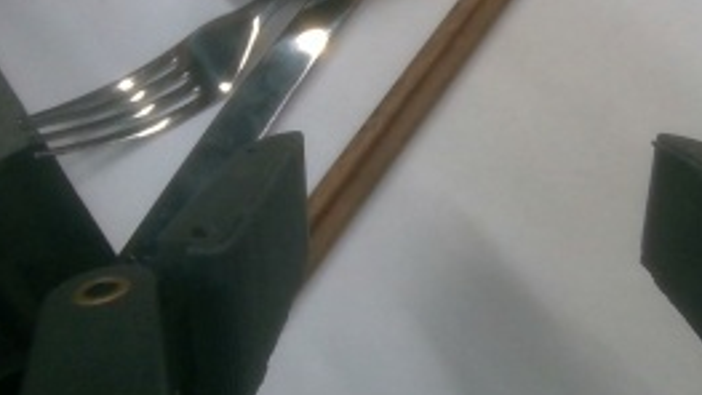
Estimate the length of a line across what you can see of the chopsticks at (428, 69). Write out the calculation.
Physical size ≈ 1.2 cm
Endpoints: (414, 59), (448, 84)
Size in the image = √((448 - 414)² + (84 - 59)²) = 42 px
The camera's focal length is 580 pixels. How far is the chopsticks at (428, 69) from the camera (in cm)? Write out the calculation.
Depth = focal length × physical size / size in the image = 580 × 1.2 / 42 = 16.6 cm
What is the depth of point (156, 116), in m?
0.16
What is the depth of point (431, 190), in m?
0.15
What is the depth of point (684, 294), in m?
0.09
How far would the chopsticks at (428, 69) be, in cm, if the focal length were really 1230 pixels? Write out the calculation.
Depth = focal length × physical size / size in the image = 1230 × 1.2 / 42 = 35.1 cm
